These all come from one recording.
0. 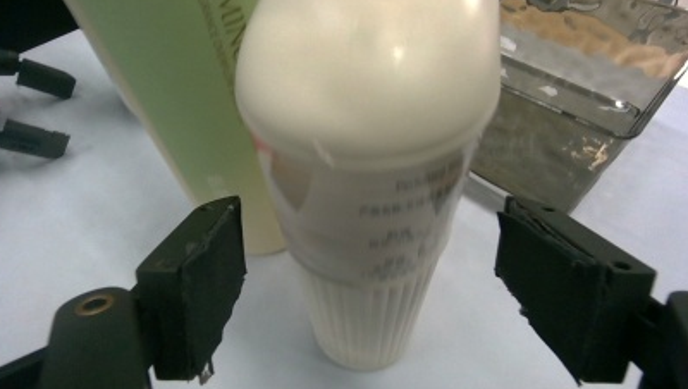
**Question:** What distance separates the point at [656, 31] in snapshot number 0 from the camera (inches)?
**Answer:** I'd say 10.6 inches.

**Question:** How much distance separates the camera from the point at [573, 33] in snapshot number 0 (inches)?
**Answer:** Roughly 12.0 inches.

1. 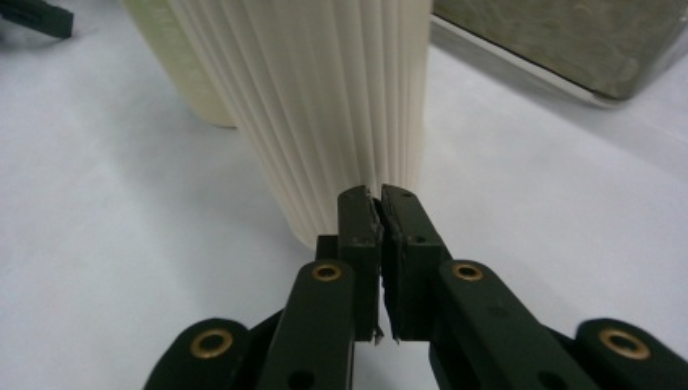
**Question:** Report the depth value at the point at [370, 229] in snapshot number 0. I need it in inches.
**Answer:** It's roughly 3.8 inches from the lens.

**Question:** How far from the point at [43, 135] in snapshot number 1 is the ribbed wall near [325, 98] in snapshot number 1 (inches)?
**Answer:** Straight line: 9.2 inches.

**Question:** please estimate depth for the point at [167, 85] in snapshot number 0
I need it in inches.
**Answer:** 5.2 inches.

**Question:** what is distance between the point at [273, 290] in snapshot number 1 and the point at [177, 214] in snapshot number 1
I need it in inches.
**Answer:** Roughly 2.6 inches in a straight line.

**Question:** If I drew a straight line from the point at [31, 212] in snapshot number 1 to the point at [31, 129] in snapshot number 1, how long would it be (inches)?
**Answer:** Close to 2.9 inches.

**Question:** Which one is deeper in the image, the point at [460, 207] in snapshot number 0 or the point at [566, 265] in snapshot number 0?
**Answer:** The point at [460, 207] in snapshot number 0 is further.

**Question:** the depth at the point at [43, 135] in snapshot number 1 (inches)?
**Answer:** The depth is 8.7 inches.

